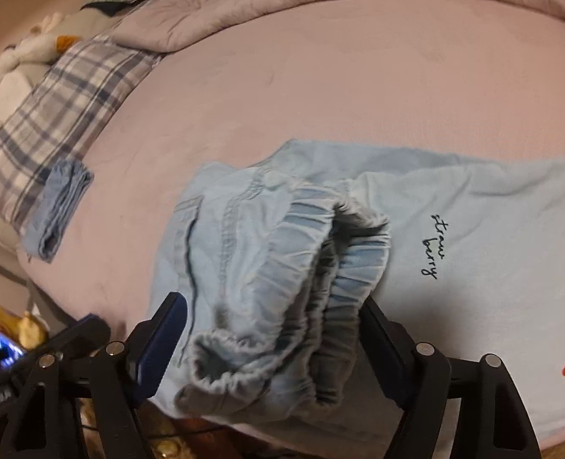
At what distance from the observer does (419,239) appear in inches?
5.44

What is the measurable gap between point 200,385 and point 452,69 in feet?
1.070

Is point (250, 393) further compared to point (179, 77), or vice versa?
point (179, 77)

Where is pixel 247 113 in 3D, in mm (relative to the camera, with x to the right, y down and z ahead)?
(-37, -128, 267)

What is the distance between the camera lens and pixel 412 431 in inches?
1.63

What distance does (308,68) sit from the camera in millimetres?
273

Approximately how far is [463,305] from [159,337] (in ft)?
0.476

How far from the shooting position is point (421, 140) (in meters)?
0.169

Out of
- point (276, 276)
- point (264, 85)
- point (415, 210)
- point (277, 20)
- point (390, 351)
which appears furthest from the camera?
point (277, 20)

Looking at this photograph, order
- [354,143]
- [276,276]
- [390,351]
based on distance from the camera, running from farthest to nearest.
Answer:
[354,143] → [276,276] → [390,351]

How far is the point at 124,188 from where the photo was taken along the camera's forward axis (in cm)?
29.9

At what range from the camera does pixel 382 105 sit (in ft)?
0.656

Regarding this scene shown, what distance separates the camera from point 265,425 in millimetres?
116

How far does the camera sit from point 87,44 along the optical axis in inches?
18.02

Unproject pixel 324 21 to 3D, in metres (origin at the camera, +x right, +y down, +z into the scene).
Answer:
(0.078, -0.361, 0.345)

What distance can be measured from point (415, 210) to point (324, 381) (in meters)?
0.108

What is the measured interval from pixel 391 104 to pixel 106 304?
0.331 metres

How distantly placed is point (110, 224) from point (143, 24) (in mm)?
695

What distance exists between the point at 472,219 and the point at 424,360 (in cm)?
10.8

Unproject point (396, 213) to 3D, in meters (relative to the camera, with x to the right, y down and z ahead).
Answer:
(0.069, -0.009, 0.147)

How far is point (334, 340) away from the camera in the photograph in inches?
3.98

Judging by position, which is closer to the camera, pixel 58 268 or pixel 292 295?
pixel 292 295

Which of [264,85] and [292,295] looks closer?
[292,295]
